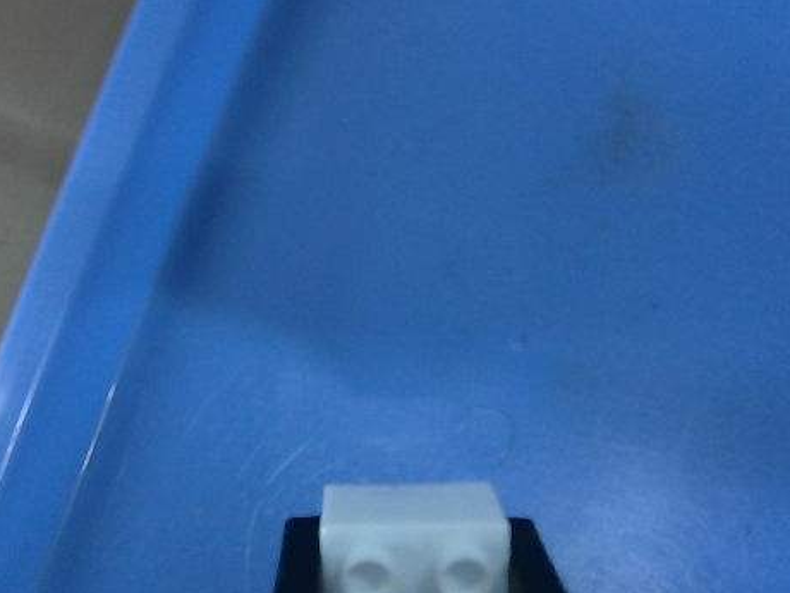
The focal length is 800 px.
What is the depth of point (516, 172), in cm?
23.7
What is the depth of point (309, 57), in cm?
24.0
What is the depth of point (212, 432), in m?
0.243
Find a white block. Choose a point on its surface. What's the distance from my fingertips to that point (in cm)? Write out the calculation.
Where the fingertips would meet: pixel (416, 558), depth: about 16.0 cm
White block: pixel (413, 554), depth: about 13.3 cm
Ahead = object depth - fingertip depth = 13.3 - 16.0 = -2.7 cm
Right of the fingertips: about -0.3 cm
Down from the fingertips: about -1.0 cm
Total distance = sqrt(ahead^2 + right^2 + down^2) = sqrt((-2.7)^2 + (-0.3)^2 + (-1.0)^2) = 2.9 cm
